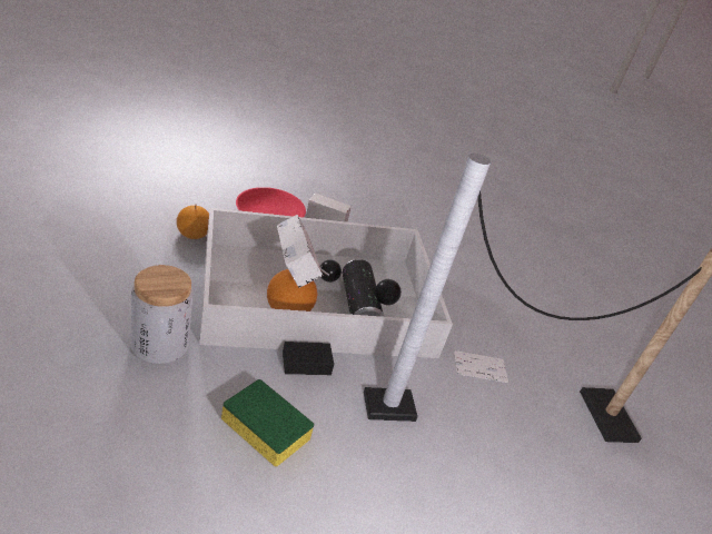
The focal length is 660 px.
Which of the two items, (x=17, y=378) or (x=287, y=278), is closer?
(x=17, y=378)

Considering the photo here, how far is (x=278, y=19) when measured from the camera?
2.28 m

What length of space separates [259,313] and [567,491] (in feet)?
1.64

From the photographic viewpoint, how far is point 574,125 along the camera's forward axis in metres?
2.08

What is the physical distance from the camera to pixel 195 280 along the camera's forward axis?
42.91 inches

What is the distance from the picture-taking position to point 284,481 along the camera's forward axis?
0.82 meters

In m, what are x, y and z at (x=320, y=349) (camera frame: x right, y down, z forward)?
(-0.053, 0.125, 0.988)

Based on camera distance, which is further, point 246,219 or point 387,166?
point 387,166

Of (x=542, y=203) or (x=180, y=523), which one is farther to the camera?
(x=542, y=203)

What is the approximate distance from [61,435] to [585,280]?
1.01 meters

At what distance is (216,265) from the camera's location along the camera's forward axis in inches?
44.47

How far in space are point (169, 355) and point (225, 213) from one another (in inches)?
12.18

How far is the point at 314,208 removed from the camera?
4.260 ft

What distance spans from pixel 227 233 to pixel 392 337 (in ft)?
1.18

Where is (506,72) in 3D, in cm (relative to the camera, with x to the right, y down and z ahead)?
(54.1, -69.6, 235.6)

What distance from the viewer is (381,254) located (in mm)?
1241

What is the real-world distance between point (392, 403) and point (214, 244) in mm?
454

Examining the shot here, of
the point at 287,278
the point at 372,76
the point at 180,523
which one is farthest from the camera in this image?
the point at 372,76

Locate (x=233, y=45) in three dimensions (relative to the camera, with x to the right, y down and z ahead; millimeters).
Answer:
(-372, -672, 1990)

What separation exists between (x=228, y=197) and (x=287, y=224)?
0.25 metres

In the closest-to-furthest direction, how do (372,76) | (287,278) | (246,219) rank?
(287,278) < (246,219) < (372,76)

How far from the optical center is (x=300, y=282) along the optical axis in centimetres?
97.4

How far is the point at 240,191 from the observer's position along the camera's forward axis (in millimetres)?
1339
